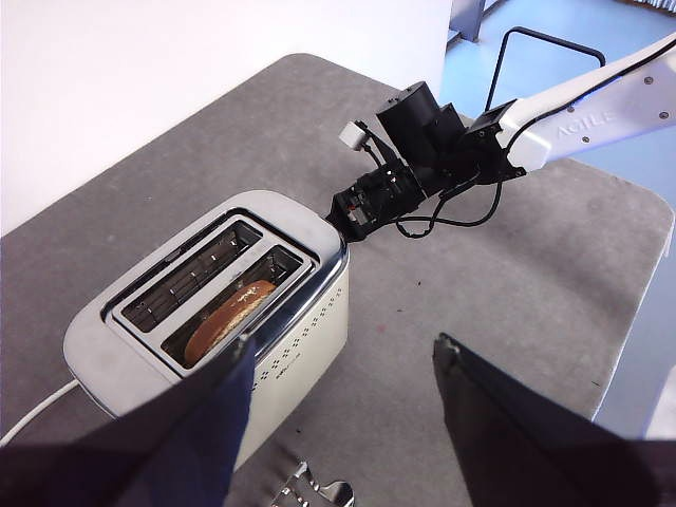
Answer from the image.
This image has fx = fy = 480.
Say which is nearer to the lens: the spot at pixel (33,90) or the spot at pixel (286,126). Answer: spot at pixel (33,90)
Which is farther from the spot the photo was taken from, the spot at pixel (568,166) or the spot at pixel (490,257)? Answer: spot at pixel (568,166)
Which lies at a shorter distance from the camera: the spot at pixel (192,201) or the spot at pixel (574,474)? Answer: spot at pixel (574,474)
